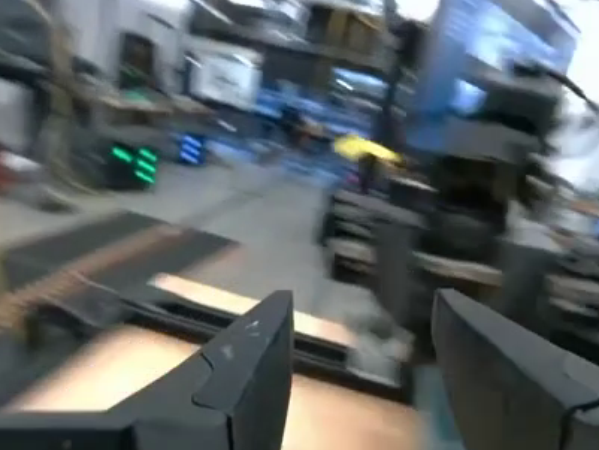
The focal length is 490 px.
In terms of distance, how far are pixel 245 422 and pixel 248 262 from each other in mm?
3541

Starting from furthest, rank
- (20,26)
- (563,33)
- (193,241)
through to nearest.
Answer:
(20,26) → (193,241) → (563,33)

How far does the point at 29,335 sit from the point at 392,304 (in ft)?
1.380

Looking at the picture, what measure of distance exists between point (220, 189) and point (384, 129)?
4.415m

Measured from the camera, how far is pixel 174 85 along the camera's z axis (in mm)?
5516

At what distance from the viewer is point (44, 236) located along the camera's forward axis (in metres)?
3.189

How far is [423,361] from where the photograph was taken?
1.857ft

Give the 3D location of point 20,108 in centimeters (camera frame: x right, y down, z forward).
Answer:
(-246.8, -102.9, 435.0)

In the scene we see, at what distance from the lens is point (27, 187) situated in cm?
398.6

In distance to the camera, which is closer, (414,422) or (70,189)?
(414,422)

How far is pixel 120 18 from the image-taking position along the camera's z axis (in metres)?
5.035

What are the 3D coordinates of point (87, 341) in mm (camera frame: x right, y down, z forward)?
(-226, 125, 519)

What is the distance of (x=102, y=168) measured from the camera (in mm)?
4610

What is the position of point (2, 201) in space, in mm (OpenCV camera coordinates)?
(-2236, -178, 3695)

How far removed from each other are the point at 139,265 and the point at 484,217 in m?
3.016

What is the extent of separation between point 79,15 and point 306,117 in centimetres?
249.4

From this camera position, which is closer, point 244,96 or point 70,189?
point 70,189

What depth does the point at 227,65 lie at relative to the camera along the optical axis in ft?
18.010

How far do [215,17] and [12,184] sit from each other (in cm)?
280.9

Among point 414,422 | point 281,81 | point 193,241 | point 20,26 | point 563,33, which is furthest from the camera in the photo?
point 281,81

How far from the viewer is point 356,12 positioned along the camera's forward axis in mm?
5163

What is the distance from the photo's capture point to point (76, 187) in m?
4.434

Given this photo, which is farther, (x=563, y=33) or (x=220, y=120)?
(x=220, y=120)
